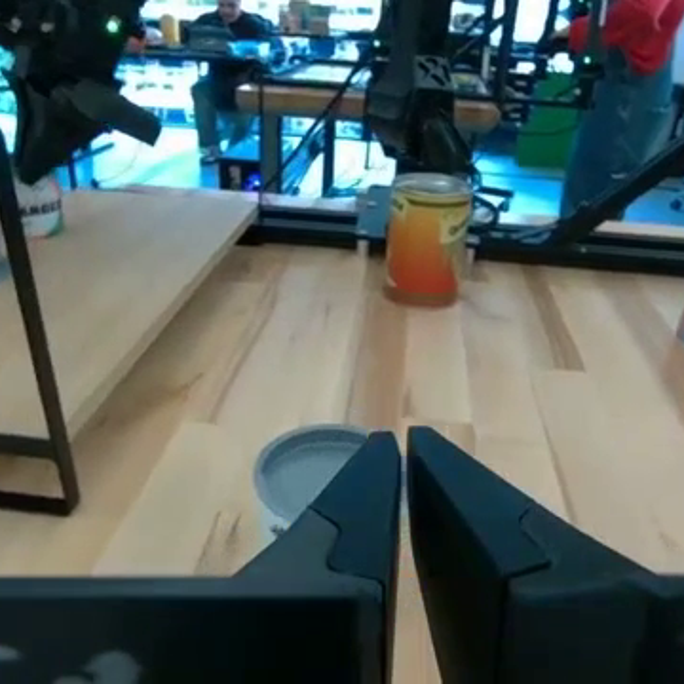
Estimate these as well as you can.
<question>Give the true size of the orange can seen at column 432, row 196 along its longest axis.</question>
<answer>106 mm.</answer>
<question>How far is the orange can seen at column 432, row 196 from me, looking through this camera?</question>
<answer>484 mm.</answer>
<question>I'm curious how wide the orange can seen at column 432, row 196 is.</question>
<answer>62 mm.</answer>
